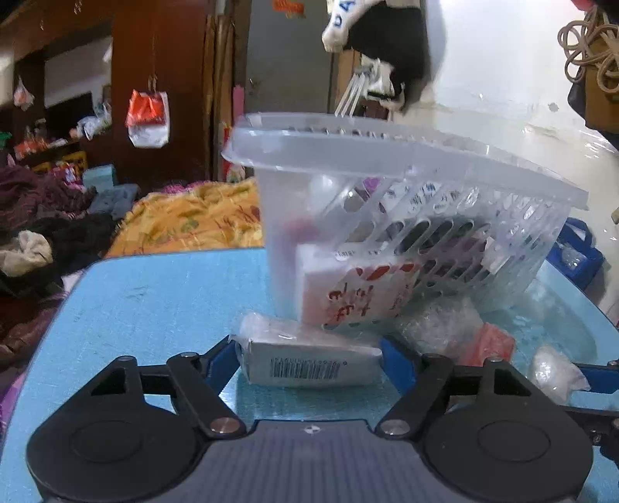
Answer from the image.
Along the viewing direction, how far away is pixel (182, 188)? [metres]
roughly 1.103 m
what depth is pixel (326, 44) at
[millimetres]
roughly 870 mm
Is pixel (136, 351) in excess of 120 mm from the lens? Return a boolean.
true
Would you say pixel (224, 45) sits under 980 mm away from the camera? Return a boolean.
false
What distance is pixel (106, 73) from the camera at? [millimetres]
roughly 1627 mm
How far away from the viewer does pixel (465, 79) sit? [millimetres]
roughly 773 mm
